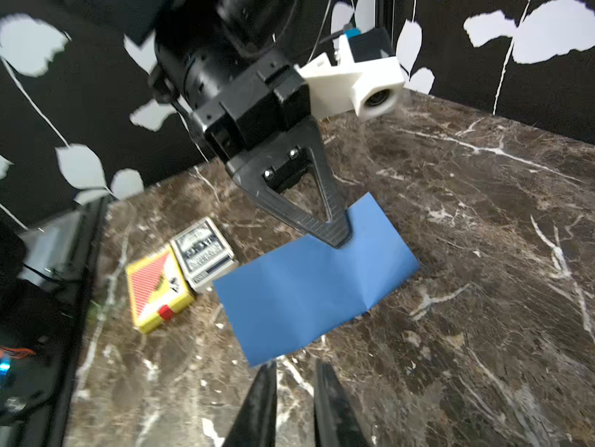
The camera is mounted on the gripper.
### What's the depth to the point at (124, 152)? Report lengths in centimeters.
The camera is 52.9cm from the point at (124, 152).

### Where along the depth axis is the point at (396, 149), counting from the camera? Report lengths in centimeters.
Around 44.0cm.

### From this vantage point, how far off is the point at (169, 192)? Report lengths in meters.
Depth: 0.502m.

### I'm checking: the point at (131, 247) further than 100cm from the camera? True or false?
false

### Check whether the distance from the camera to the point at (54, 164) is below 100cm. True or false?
true

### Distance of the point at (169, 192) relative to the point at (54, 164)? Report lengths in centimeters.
~22.9cm

